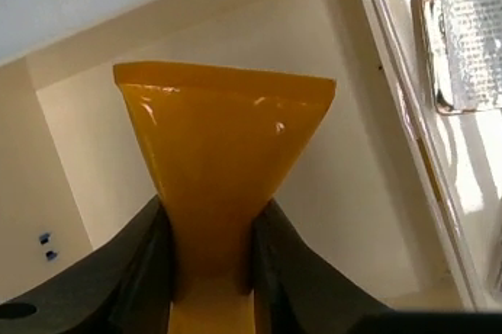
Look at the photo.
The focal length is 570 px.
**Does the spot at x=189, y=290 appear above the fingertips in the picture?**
no

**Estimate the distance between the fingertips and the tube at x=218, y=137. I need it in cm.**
approximately 3.4 centimeters

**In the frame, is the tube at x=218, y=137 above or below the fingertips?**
above

